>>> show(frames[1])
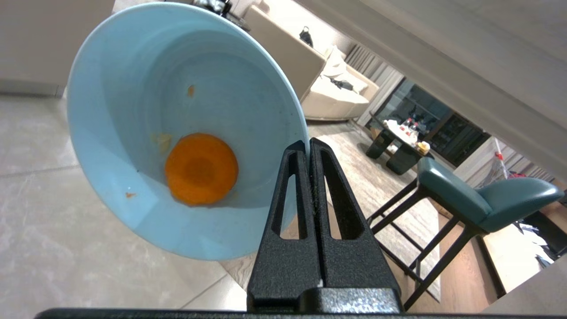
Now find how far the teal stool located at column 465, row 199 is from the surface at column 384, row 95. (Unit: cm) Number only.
349.7
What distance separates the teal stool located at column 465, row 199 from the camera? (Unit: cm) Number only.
114.1
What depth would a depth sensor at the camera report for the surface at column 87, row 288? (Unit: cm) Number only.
73.0
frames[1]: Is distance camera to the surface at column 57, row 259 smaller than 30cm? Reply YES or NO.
NO
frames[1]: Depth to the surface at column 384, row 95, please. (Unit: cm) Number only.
435.3
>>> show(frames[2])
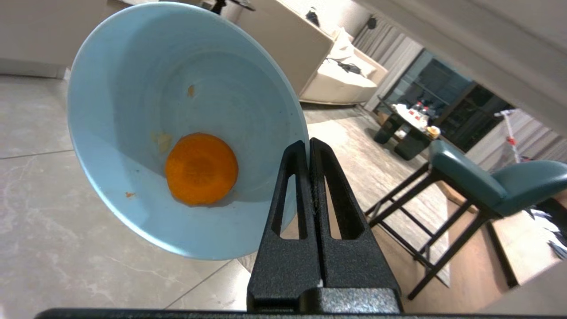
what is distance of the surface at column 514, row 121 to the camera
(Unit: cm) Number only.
358.4
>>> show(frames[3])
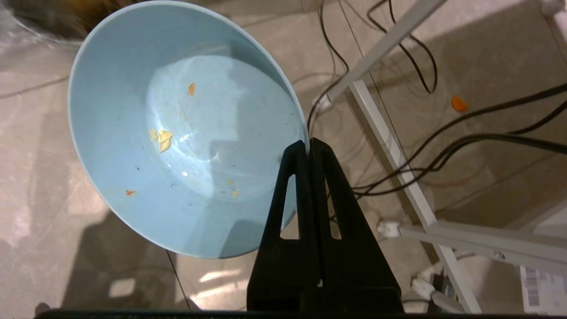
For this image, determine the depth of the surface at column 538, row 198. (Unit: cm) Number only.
80.9
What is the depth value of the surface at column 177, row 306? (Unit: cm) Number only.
61.4
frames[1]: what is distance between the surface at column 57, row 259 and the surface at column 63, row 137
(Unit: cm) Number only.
55.1
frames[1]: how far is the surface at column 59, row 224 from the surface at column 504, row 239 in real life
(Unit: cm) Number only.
314.9
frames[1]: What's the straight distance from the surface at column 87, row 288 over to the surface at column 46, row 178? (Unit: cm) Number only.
42.0
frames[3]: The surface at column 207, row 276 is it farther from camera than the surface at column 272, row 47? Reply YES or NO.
NO
